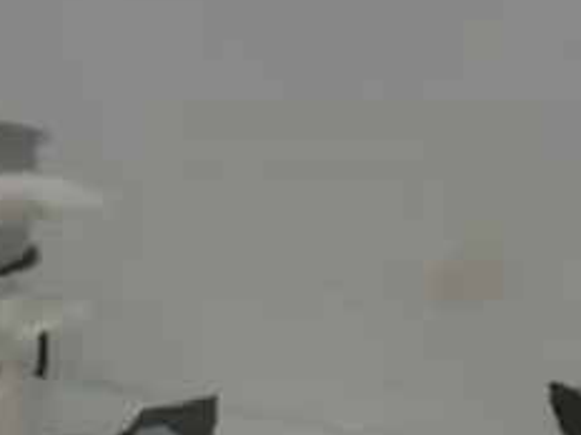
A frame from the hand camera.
the surface at <68, 33> z distance from camera: 703 millimeters
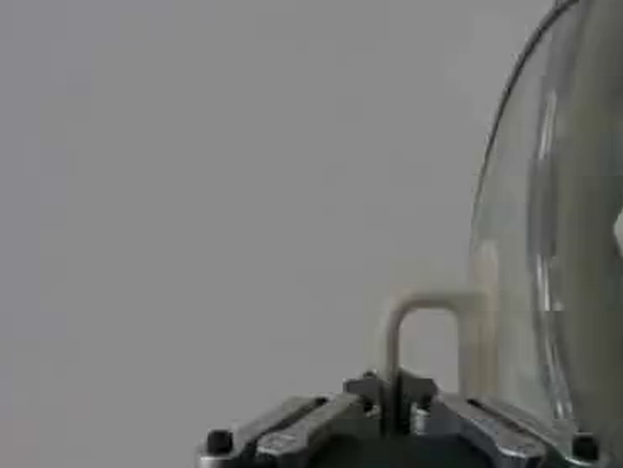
the surface at <81, 267> z distance from camera: 494 millimeters
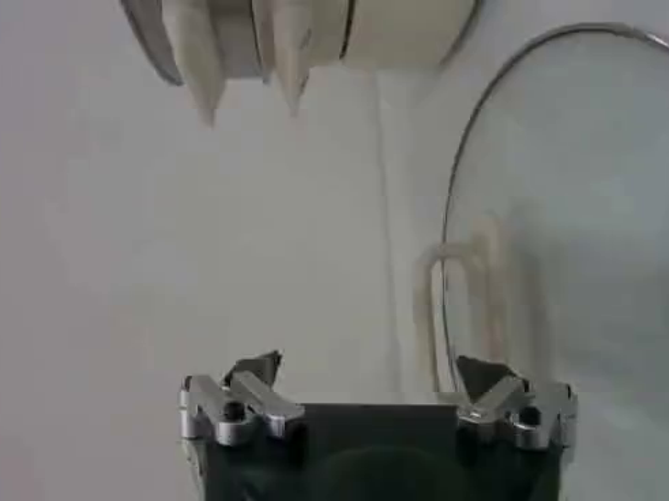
the surface at <101, 30> z distance from camera: 571 millimeters
